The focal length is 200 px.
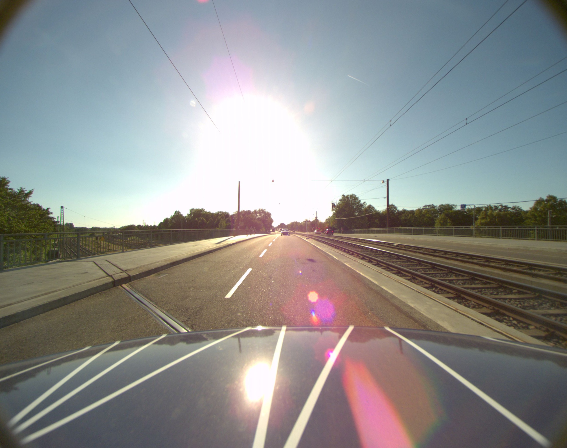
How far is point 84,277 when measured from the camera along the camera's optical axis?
6133 mm

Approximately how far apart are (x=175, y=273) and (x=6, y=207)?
1237 inches

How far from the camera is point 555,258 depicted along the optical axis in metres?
9.88

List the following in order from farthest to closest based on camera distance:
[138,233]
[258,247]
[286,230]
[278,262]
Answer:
1. [286,230]
2. [258,247]
3. [138,233]
4. [278,262]

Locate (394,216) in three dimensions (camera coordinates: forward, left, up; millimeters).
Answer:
(75581, -41758, 3602)

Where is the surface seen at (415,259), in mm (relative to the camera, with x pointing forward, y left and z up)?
(8345, -5496, -1416)

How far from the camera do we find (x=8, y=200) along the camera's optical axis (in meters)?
20.5

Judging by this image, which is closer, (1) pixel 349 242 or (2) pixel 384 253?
(2) pixel 384 253

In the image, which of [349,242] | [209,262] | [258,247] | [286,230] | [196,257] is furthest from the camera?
[286,230]

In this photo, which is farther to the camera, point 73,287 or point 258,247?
point 258,247

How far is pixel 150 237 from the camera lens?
13590mm

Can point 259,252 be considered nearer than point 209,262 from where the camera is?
No

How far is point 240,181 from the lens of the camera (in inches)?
1641

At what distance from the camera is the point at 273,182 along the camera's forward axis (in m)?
26.1

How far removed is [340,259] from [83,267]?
997cm

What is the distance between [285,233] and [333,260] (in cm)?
3219

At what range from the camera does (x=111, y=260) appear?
29.6 ft

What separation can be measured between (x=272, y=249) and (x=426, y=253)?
927 cm

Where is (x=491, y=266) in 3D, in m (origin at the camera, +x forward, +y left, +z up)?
(7.45, -7.74, -1.49)

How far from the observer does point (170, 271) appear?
25.5ft

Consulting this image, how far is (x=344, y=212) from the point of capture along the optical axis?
70.1 m

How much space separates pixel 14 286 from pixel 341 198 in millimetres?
77706

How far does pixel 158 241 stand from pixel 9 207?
914 inches
